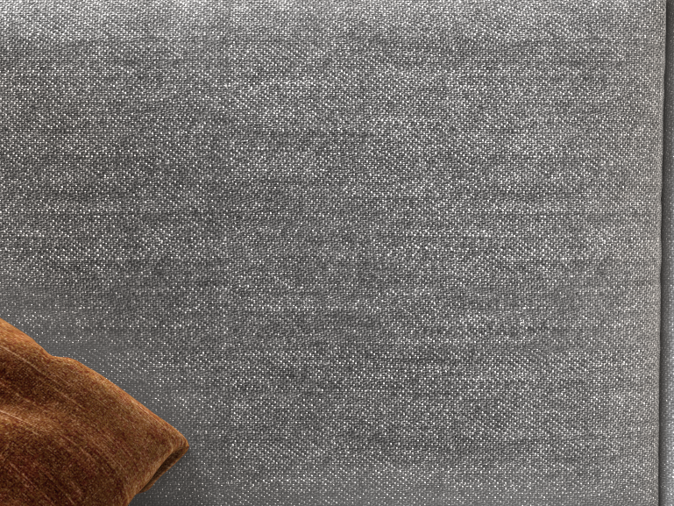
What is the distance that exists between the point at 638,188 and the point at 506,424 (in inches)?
16.1

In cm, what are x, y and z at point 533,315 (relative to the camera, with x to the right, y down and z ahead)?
(29, 9, 116)

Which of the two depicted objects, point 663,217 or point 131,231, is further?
point 663,217

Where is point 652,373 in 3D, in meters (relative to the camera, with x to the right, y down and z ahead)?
(0.48, 0.18, 1.20)

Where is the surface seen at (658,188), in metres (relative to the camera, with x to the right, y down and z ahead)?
(0.49, -0.10, 1.20)

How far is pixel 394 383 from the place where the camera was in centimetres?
117

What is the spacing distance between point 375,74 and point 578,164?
12.9 inches

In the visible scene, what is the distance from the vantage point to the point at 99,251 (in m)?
1.14

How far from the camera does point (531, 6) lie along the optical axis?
3.89 ft

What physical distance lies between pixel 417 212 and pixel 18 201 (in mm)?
589

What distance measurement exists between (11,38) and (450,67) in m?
0.65

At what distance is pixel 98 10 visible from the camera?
117cm

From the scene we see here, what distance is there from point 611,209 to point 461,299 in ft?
0.86

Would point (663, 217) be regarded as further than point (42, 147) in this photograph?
Yes

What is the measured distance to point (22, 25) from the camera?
3.77 feet

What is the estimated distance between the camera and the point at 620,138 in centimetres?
118

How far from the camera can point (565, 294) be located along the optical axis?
1167 mm

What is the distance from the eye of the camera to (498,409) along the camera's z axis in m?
1.17

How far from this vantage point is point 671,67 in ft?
3.98

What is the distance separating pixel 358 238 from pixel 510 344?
277mm
